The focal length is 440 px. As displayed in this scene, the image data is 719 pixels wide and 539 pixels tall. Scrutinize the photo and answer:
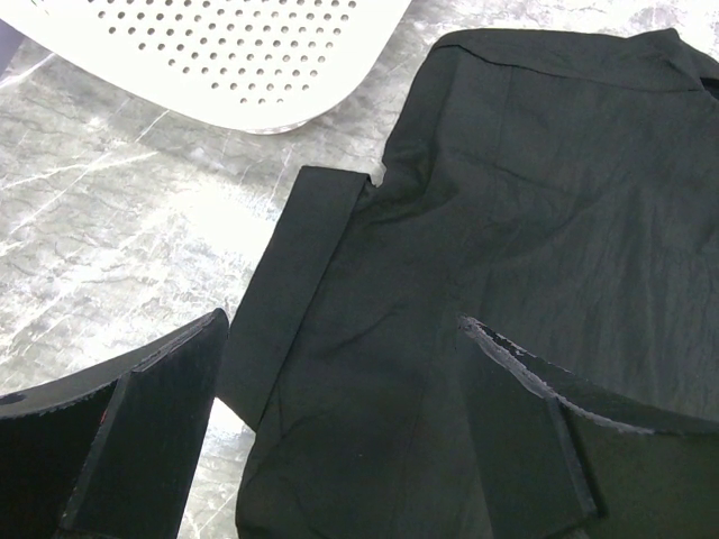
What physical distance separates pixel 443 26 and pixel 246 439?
32.9 cm

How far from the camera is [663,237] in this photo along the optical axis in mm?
337

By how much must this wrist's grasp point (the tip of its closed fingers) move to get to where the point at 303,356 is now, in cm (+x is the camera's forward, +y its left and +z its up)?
(14.4, 3.0, -3.8)

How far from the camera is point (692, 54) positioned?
337mm

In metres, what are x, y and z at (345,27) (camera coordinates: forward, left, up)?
(0.312, 0.009, 0.175)

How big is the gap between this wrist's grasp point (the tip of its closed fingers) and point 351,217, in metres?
0.146

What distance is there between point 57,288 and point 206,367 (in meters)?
0.211

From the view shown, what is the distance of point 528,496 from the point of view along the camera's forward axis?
87 millimetres

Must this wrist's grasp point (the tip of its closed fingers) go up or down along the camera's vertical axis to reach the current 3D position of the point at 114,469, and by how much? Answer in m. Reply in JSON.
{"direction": "down", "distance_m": 0.020}

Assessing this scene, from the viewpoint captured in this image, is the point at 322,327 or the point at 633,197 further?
the point at 633,197

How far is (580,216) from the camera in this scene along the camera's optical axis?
0.325 metres

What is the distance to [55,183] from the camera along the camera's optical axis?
28.4 centimetres

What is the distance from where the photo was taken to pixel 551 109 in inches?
12.58

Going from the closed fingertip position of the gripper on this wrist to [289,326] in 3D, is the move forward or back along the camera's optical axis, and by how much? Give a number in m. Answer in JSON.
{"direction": "forward", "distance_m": 0.137}

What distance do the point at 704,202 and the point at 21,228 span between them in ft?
1.628

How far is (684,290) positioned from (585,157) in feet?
0.430

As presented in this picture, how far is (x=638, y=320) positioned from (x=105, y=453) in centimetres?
36.3

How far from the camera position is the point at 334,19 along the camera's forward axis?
0.311m

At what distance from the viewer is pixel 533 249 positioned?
32.0 centimetres

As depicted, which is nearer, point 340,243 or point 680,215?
point 340,243

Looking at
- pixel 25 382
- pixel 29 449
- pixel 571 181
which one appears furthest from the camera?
pixel 571 181

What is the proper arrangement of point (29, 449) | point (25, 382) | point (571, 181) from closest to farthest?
point (29, 449), point (25, 382), point (571, 181)

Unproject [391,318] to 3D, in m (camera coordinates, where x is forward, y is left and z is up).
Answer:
(0.301, -0.023, -0.031)

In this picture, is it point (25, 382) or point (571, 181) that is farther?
point (571, 181)

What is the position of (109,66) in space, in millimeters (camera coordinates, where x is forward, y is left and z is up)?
(212, 121, 100)

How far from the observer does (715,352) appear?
34.2 cm

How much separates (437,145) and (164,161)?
185 mm
